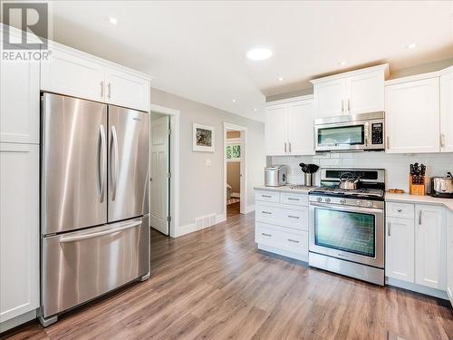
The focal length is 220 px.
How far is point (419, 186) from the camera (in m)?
2.492
